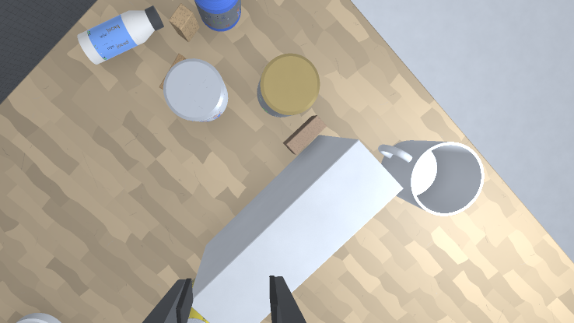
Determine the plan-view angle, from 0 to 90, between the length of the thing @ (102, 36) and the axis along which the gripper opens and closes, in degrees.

23

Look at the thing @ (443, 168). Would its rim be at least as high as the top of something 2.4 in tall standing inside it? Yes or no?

Yes

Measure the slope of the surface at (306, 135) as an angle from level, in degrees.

0

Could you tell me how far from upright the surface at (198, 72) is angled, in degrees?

90

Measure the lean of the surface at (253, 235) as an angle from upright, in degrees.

1

